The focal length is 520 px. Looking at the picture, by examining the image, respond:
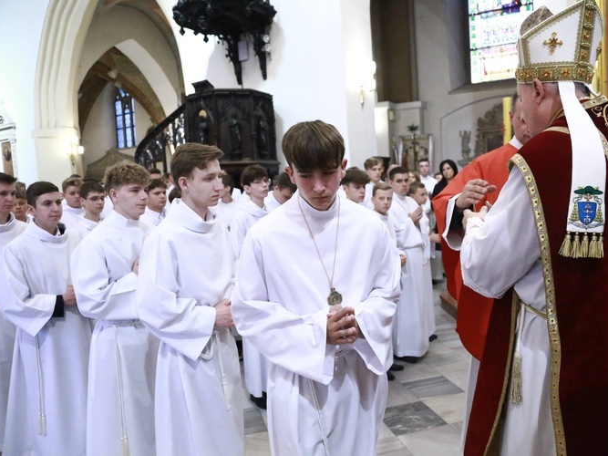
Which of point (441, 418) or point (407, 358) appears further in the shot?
point (407, 358)

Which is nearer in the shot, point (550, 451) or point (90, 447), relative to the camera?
point (550, 451)

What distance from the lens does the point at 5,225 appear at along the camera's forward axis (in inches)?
165

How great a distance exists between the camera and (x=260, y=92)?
8.44 meters

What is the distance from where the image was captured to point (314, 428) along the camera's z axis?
70.2 inches

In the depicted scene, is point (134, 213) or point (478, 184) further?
point (134, 213)

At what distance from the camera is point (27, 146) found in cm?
1415

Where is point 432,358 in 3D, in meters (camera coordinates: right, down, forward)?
(1.31, 1.33, 5.23)

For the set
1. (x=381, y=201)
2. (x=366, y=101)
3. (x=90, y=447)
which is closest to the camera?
(x=90, y=447)

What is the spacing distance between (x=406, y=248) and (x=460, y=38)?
12.1 m

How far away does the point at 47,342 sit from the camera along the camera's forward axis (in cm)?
338

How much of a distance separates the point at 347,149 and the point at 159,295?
6.44 m

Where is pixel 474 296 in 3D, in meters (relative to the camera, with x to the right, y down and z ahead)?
(0.79, 0.32, 2.39)

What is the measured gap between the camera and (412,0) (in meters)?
15.1

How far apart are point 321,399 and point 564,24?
5.08 feet

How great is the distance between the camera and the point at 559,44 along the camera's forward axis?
1.75 meters

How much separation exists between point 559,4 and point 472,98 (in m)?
11.8

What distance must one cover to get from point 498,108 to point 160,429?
14315 millimetres

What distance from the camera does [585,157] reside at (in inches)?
62.8

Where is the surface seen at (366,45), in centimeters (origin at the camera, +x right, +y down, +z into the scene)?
(108, -314, 888)

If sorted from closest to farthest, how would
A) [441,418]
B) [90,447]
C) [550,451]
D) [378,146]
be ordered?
[550,451] → [90,447] → [441,418] → [378,146]

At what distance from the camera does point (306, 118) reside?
28.7 feet

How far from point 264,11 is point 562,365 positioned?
25.6 feet
